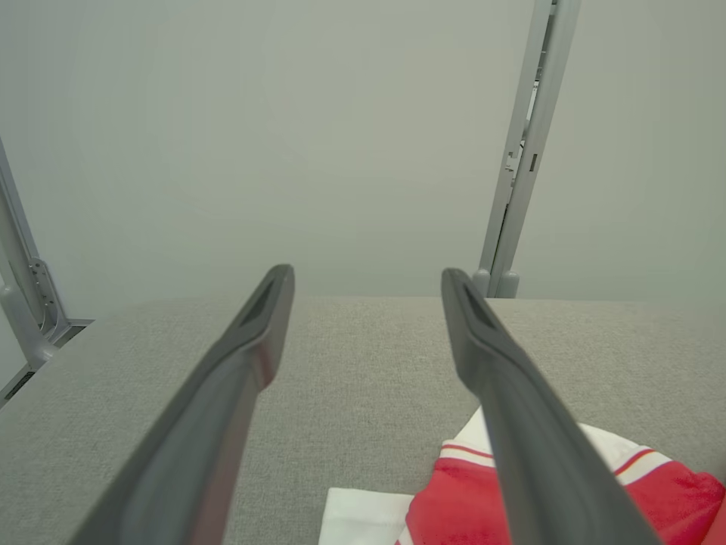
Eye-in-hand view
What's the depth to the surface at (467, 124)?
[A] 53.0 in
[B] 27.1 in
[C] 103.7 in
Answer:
[B] 27.1 in
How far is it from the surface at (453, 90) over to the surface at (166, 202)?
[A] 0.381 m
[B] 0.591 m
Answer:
[B] 0.591 m
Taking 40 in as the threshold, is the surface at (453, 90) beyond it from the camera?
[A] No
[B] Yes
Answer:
[A] No
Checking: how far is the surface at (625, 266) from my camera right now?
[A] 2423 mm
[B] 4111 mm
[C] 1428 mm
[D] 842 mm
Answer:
[D] 842 mm
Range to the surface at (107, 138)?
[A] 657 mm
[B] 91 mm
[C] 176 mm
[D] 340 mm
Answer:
[A] 657 mm
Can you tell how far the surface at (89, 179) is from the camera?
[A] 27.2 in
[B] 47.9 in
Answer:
[A] 27.2 in
